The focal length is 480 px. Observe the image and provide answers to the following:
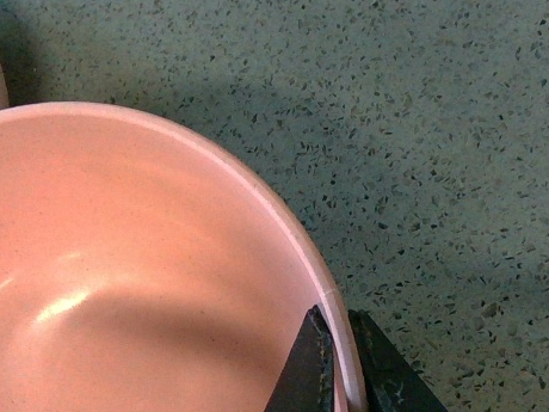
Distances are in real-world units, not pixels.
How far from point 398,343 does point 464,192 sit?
54mm

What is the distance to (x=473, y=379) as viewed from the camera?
14.1cm

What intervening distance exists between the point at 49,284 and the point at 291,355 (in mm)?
92

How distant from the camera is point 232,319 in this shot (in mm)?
130

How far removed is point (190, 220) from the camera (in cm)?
12.2

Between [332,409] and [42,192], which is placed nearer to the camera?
[332,409]

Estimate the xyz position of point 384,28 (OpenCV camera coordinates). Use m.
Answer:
(0.042, -0.068, 0.181)

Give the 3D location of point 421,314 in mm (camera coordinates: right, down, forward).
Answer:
(47, 35, 150)

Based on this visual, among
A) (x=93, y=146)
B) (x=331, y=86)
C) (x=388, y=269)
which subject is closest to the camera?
(x=93, y=146)

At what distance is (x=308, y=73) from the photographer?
0.183m

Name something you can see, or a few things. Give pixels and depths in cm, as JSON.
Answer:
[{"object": "bowl", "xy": [79, 318], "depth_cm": 14.2}]

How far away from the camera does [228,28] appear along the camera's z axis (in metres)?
0.197

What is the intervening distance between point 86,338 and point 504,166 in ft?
0.469

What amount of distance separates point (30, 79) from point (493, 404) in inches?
8.76

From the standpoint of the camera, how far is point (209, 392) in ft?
0.431

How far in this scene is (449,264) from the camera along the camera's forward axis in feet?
0.498

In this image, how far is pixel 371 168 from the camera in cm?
16.7

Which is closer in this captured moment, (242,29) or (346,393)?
(346,393)
